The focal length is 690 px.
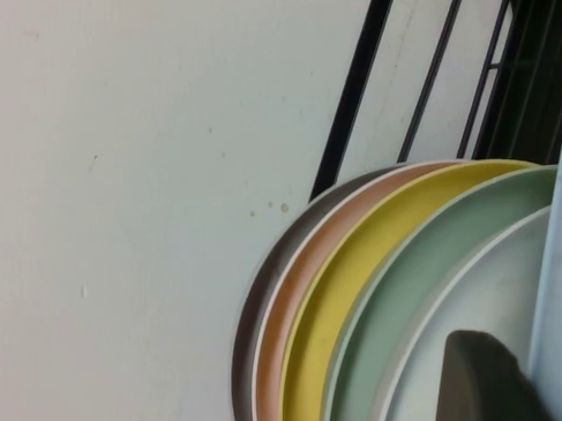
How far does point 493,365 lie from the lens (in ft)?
0.328

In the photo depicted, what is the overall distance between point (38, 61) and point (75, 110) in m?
0.024

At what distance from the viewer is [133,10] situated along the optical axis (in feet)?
0.983

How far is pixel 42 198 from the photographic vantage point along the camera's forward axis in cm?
29.0

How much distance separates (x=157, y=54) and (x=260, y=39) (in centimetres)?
5.1

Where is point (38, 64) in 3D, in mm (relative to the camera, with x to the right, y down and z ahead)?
(-100, -60, 286)

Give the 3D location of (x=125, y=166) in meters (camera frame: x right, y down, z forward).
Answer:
(-0.068, -0.019, 0.303)

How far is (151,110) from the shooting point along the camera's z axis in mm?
306

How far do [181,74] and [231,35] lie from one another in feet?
0.101

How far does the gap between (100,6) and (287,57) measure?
0.090 metres

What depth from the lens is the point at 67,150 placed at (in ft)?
0.961

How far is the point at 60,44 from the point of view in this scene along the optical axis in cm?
28.9

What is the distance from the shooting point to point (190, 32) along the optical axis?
0.311 metres

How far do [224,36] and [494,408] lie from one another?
0.259 m

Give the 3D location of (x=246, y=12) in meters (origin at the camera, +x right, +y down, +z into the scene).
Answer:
(-0.016, -0.092, 0.323)

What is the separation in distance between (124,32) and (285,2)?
0.080 meters

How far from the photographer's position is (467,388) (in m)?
0.096

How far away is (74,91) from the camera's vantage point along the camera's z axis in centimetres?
29.3
